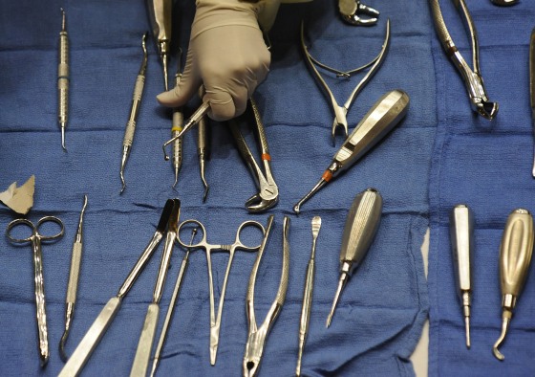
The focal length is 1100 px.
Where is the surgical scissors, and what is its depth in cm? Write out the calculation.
Location: (38, 272)
Edges: (29, 220), (44, 365)
Apparent span = sqrt((44 - 29)^2 + (365 - 220)^2) = 146 px
Actual span ≈ 14.2 cm
Depth = focal length * actual span / apparent span = 1100 * 14.2 / 146 = 107.0 cm
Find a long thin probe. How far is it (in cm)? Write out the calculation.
Location: (73, 281)
Edges: (63, 360), (84, 195)
Apparent span = sqrt((84 - 63)^2 + (360 - 195)^2) = 166 px
Actual span ≈ 16.2 cm
Depth = focal length * actual span / apparent span = 1100 * 16.2 / 166 = 107.3 cm
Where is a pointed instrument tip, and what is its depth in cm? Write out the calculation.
Location: (501, 340)
Edges: (496, 358), (506, 318)
Apparent span = sqrt((506 - 496)^2 + (358 - 318)^2) = 41 px
Actual span ≈ 3.8 cm
Depth = focal length * actual span / apparent span = 1100 * 3.8 / 41 = 102.0 cm
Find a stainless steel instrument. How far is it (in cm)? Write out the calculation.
Location: (157, 296)
Edges: (138, 374), (178, 200)
Apparent span = sqrt((178 - 138)^2 + (374 - 200)^2) = 179 px
Actual span ≈ 16.8 cm
Depth = focal length * actual span / apparent span = 1100 * 16.8 / 179 = 103.2 cm
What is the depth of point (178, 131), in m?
1.178
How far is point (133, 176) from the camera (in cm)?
116.6
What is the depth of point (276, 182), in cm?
114.9
